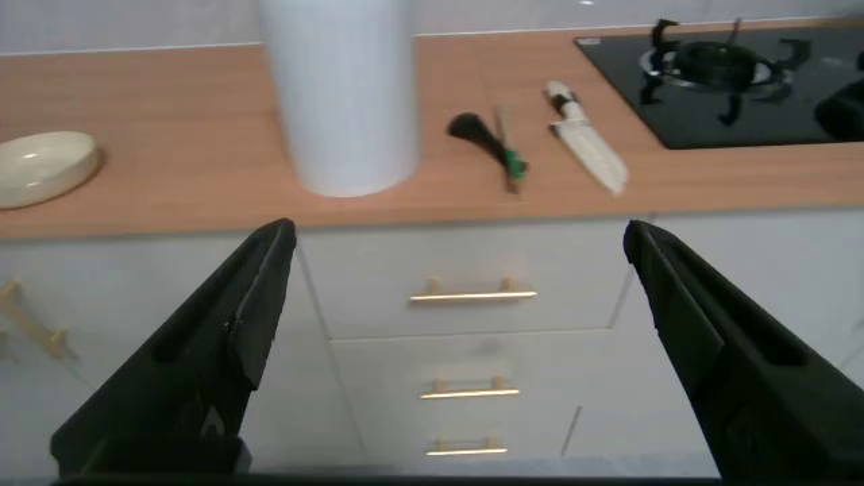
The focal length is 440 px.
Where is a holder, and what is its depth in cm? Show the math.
Pixel: (338, 93)
Opposite edges: (279, 101), (415, 89)
Span in pixels = √((415 - 279)² + (101 - 89)²) = 137 px
Real span ≈ 11.5 cm
Distance from the camera = focal length · real span / span in pixels = 440 · 11.5 / 137 = 36.9 cm
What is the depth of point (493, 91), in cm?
56.3
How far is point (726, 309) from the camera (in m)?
0.090
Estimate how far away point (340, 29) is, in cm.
31.2
